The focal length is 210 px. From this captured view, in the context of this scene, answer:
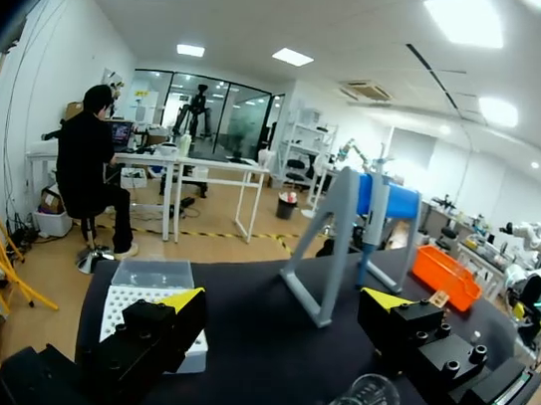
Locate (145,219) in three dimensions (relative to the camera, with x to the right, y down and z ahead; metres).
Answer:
(-1.326, 0.162, 1.969)

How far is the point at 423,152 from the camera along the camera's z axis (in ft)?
15.08

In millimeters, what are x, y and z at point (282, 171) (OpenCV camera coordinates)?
(265, -691, 4703)

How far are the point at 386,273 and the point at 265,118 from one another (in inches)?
232.75

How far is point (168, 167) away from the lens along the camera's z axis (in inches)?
59.57

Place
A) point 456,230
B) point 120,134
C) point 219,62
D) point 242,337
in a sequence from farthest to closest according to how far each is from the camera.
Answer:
point 219,62, point 456,230, point 120,134, point 242,337

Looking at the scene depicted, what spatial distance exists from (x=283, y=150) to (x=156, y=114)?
3.46 metres

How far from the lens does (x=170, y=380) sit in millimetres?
172

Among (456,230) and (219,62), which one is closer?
(456,230)

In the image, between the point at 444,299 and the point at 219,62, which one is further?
the point at 219,62

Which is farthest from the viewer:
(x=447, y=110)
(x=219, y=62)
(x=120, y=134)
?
(x=219, y=62)

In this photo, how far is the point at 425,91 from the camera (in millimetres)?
2389

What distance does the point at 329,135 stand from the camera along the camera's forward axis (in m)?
5.11

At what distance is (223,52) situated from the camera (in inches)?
138.01

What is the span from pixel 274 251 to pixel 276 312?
67.88 inches

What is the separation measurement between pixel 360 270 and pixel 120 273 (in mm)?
412

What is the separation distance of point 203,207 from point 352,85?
3610mm

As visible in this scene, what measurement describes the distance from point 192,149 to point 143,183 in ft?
2.99

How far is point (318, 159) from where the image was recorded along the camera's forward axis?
3110mm

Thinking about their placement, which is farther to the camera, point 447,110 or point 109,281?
point 447,110

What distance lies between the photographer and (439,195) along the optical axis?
4.11m

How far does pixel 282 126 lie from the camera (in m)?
4.83

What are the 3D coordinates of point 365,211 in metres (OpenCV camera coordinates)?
(0.159, 0.014, 0.332)
